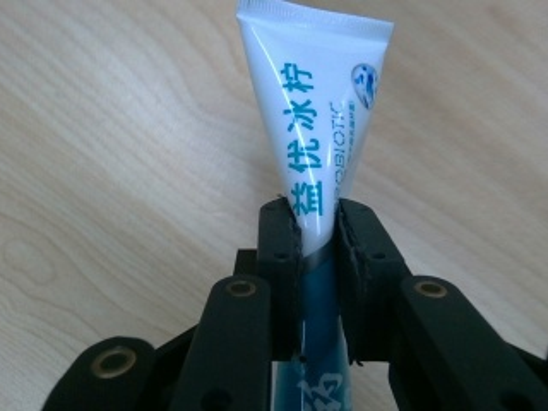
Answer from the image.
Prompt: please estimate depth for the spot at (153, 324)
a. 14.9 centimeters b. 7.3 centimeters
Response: a

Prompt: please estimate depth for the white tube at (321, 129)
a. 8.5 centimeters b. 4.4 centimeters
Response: a

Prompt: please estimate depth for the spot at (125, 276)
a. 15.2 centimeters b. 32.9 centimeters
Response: a

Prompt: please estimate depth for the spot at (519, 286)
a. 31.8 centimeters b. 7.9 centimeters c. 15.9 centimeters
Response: c

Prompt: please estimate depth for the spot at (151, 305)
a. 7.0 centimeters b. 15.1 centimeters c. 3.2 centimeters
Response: b

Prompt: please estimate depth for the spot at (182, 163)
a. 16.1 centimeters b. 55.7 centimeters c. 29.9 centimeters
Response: a

